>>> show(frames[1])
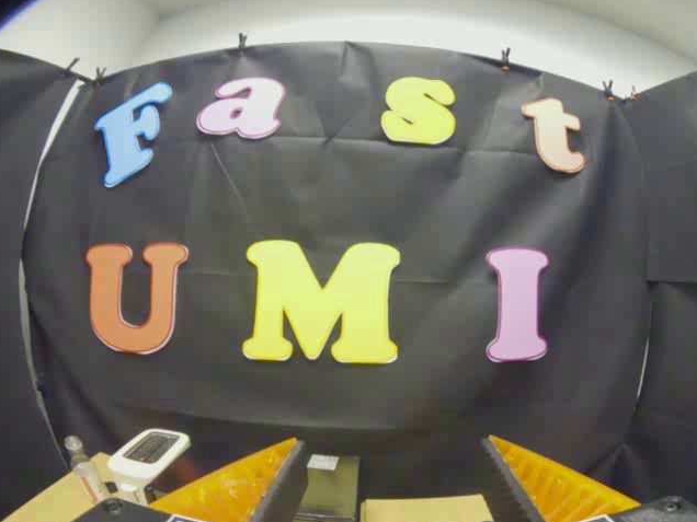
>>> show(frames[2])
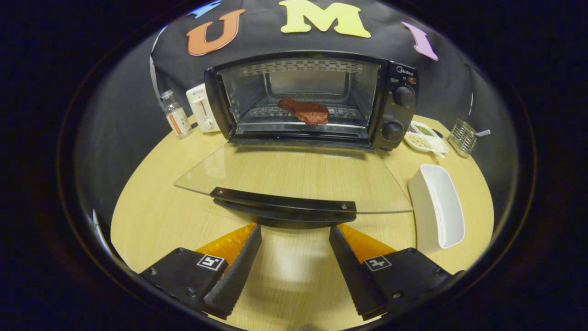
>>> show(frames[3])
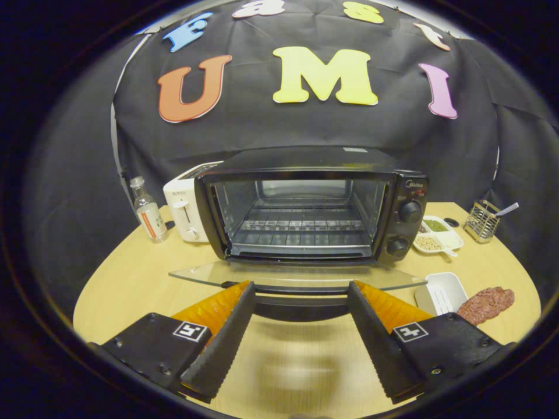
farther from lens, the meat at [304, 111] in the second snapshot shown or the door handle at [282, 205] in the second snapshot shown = The meat
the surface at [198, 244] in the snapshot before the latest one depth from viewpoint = 14 centimeters
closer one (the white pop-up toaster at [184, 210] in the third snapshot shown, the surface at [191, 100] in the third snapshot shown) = The white pop-up toaster at [184, 210] in the third snapshot shown
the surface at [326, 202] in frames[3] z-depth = 46 centimeters
